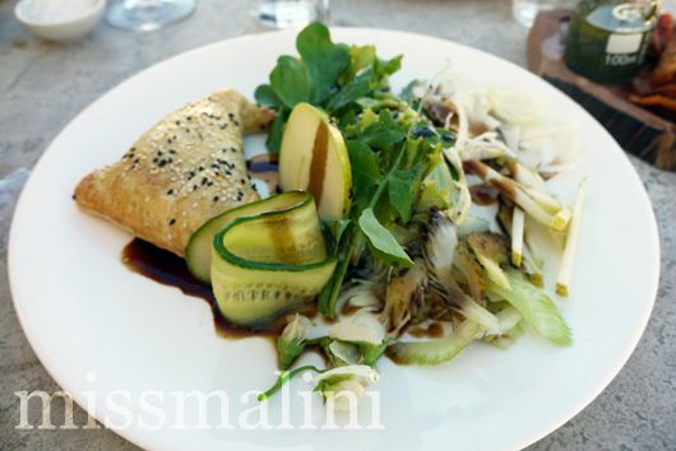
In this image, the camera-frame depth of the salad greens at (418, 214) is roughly 38 cm.
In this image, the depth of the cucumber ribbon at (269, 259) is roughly 37 cm.
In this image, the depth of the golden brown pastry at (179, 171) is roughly 41 cm.
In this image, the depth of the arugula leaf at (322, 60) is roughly 45 cm.
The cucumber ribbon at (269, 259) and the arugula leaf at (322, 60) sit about 12 cm from each other.
